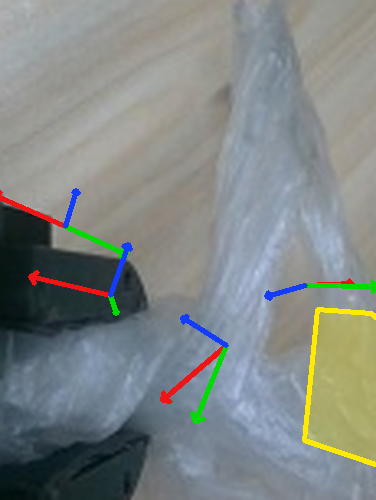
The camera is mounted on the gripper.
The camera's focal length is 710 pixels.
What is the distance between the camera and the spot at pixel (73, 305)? 8.3 cm
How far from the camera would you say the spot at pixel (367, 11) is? 21.3 cm
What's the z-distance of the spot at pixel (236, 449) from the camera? 11.9 cm
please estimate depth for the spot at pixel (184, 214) 16.5 cm
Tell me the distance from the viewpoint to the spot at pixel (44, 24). 15.4 cm
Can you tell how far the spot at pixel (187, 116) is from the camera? 17.0 cm
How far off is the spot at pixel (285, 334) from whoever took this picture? 17.7 cm
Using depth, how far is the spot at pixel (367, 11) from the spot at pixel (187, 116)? 7.6 cm
